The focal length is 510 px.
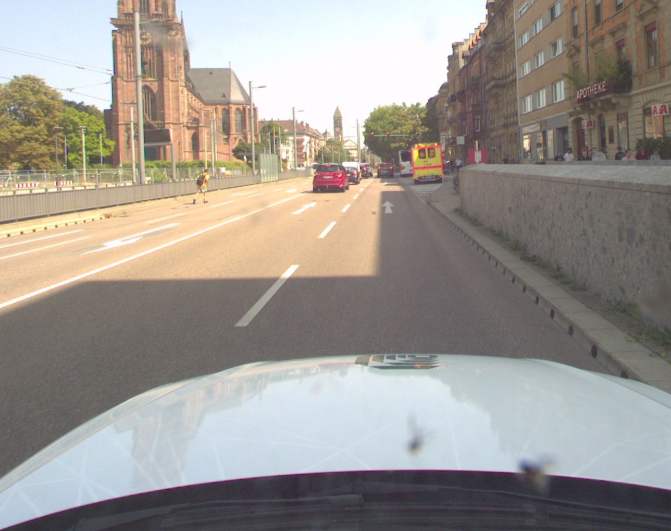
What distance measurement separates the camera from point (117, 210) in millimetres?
21510

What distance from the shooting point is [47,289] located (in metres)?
7.24

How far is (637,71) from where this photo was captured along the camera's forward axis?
23083 mm

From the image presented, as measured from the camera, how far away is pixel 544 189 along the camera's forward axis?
652cm

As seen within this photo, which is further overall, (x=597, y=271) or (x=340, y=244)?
(x=340, y=244)

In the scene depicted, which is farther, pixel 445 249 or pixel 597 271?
pixel 445 249

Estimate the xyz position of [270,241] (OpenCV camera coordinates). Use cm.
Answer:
(-131, -54, 1079)

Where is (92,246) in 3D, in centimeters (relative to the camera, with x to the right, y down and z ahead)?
(-507, -49, 1148)

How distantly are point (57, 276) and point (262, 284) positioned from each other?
3.34m

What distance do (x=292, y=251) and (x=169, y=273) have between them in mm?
2341

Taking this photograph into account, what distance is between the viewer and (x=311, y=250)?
957 centimetres

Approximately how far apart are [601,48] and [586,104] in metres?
4.69

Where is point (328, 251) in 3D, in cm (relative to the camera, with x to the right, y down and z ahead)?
(-9, -27, 922)

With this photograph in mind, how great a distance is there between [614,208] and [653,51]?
2396 cm

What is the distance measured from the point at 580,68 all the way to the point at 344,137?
44.6 metres

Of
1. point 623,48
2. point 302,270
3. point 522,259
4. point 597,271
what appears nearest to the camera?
point 597,271

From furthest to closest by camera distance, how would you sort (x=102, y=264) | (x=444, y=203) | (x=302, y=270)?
(x=444, y=203) > (x=102, y=264) > (x=302, y=270)

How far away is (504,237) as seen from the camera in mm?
8856

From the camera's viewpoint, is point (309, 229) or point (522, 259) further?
point (309, 229)

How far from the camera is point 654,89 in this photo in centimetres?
2172

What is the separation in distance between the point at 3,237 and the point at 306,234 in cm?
898

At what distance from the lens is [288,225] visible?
13.4m

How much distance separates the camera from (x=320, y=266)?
26.1ft
